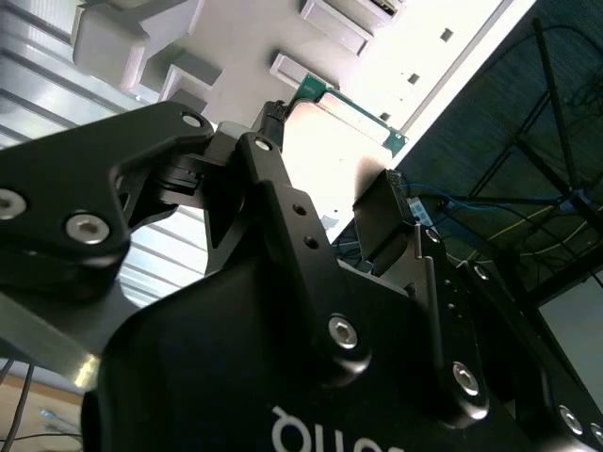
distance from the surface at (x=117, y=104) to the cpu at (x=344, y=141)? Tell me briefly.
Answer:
Just about 28.0 cm.
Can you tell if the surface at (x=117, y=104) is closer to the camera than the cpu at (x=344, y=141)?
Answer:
No.
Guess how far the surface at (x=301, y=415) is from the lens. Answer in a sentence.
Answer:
The camera is 6.0 cm from the surface at (x=301, y=415).
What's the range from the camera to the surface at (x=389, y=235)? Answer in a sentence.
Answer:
It's 13.7 cm away.
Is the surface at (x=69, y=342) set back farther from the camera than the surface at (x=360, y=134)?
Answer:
No.
